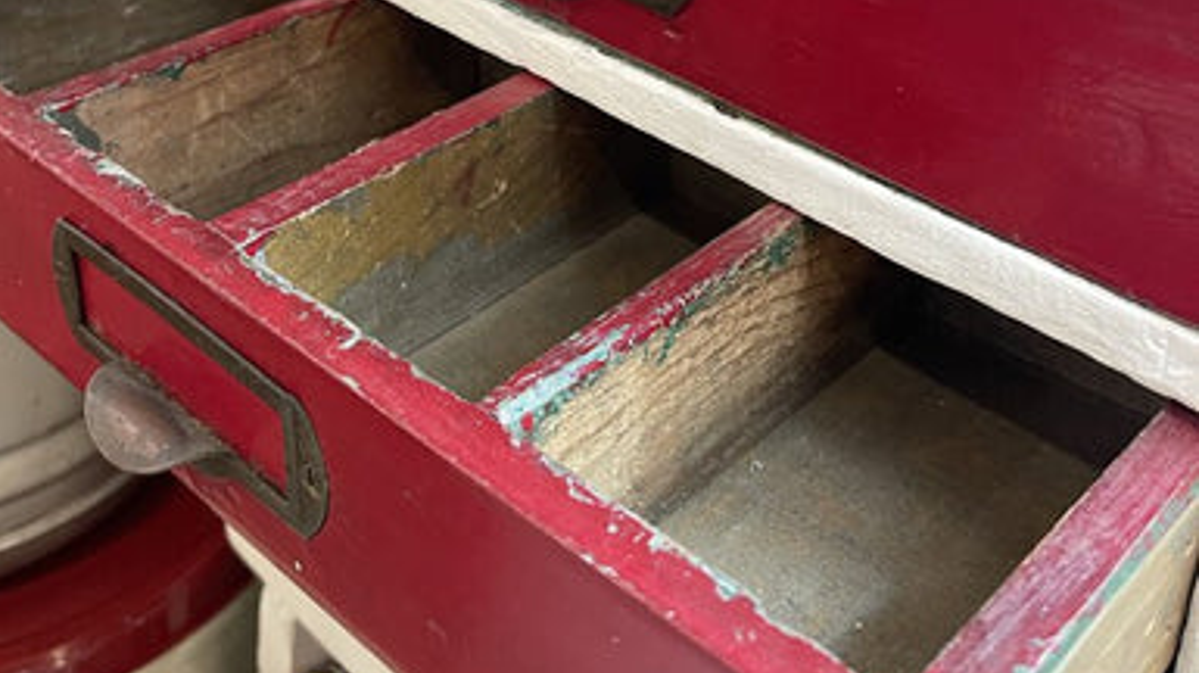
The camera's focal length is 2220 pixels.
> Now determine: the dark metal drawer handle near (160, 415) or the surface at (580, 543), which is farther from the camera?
The dark metal drawer handle near (160, 415).
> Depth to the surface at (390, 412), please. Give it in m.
0.391 m.
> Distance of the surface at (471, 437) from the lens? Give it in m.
0.385 m.
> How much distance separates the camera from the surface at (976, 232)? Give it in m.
0.418 m.
